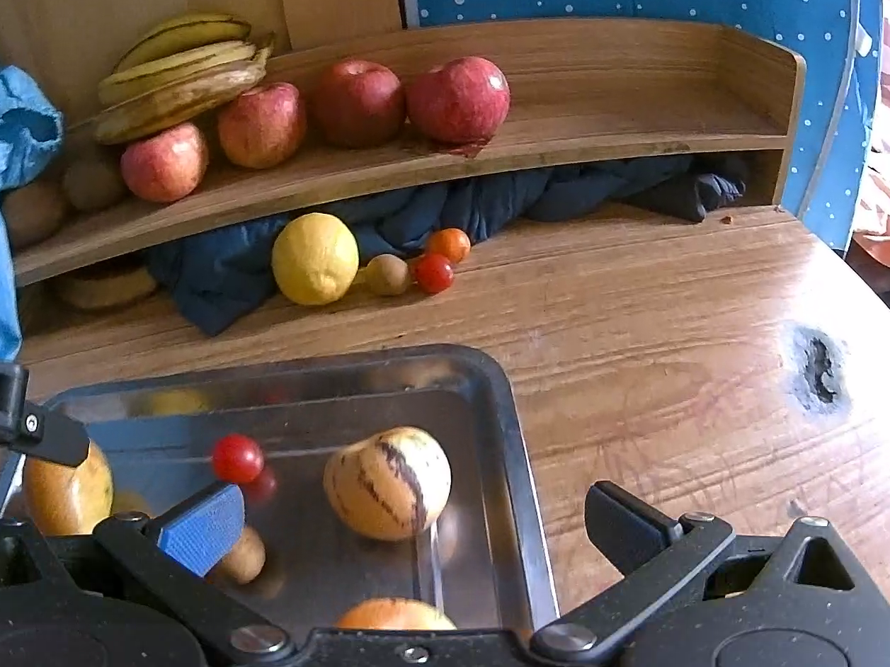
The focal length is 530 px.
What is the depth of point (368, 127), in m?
0.343
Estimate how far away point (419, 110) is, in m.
0.333
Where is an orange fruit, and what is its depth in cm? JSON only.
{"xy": [394, 614], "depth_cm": 16.7}
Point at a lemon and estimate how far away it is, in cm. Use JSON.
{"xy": [316, 258], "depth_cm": 31.8}
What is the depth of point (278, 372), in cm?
29.1
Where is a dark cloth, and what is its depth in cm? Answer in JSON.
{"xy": [550, 197], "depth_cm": 37.5}
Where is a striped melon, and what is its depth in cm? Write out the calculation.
Location: (389, 483)
Edges: (333, 510), (449, 463)
Span in pixels = sqrt((449 - 333)^2 + (510 - 463)^2) = 125 px
Physical span ≈ 5.1 cm
Depth = focal length * physical span / span in pixels = 530 * 5.1 / 125 = 21.6 cm
